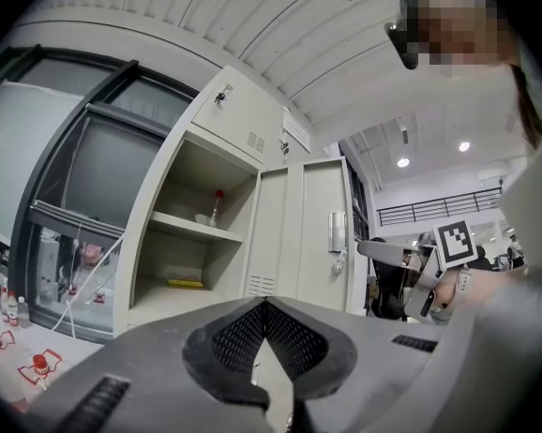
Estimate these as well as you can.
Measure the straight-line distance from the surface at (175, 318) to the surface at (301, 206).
32.5 cm.
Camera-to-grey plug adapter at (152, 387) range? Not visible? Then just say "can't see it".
can't see it
